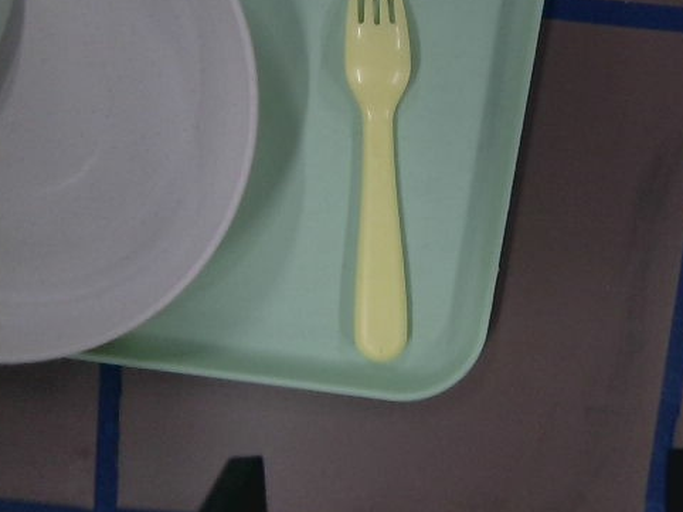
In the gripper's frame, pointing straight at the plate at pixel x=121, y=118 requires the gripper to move up.
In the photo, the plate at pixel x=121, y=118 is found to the left of the gripper.
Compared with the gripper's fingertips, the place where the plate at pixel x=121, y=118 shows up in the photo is higher.
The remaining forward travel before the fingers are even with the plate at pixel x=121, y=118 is 0.12m.
